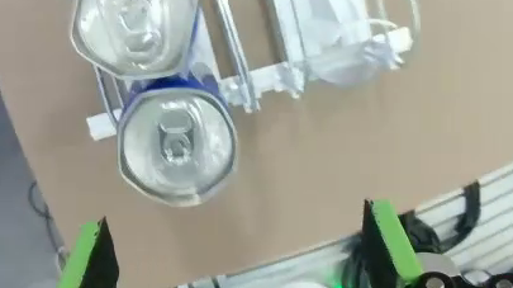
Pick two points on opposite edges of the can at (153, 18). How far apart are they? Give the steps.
Real size ~ 4.8 cm
Edges: (76, 3), (196, 27)
Apparent size = sqrt((196 - 76)**2 + (27 - 3)**2) = 122 px
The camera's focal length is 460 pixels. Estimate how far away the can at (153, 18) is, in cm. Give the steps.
Distance from the camera = focal length * real size / apparent size = 460 * 4.8 / 122 = 18.1 cm
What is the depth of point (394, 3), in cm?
33.0
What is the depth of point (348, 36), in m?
0.304
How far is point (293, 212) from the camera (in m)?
0.361
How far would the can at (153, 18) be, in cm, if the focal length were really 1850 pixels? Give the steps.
Distance from the camera = focal length * real size / apparent size = 1850 * 4.8 / 122 = 72.8 cm
